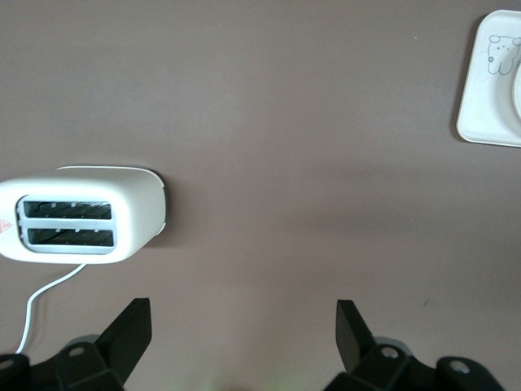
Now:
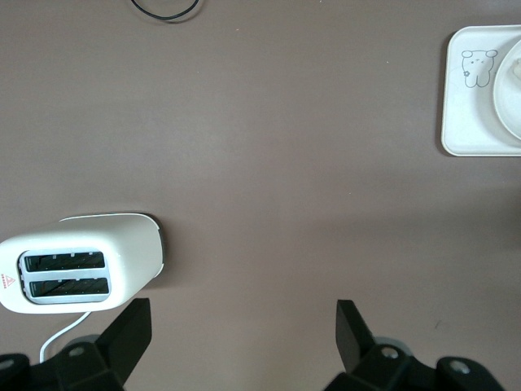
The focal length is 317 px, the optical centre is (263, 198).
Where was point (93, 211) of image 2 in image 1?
[93, 162]
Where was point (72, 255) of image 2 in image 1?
[73, 205]
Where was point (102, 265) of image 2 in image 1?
[109, 217]
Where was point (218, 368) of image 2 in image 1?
[211, 330]
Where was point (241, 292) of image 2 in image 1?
[241, 258]
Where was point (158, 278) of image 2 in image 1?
[159, 237]
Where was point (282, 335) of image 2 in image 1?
[277, 302]
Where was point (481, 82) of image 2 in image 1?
[503, 70]
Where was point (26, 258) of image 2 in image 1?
[25, 203]
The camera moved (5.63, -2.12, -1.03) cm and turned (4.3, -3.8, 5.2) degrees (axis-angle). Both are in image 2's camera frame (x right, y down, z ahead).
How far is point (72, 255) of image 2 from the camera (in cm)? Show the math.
In image 1: (73, 205)
Lens distortion: small
Corrected for the turn = (73, 205) rotated by (-4.3, 3.8, -5.2) degrees = (102, 244)
Disparity in x = 102 - 72 = 30 px
Pixels from centre = 102 - 263 = -161 px
Depth = (focal length · move right - pixels from centre · move ahead) / disparity = (317 · 5.63 - (-161) · (-1.03)) / 30 = (1784.71 - 165.83) / 30 = 1618.88 / 30 = 54.0 cm
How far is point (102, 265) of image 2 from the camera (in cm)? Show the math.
In image 1: (109, 217)
Lens distortion: small
Corrected for the turn = (109, 217) rotated by (-4.3, 3.8, -5.2) degrees = (136, 253)
Disparity in x = 136 - 102 = 34 px
Pixels from centre = 136 - 263 = -127 px
Depth = (focal length · move right - pixels from centre · move ahead) / disparity = (317 · 5.63 - (-127) · (-1.03)) / 34 = (1784.71 - 130.81) / 34 = 1653.9 / 34 = 48.6 cm
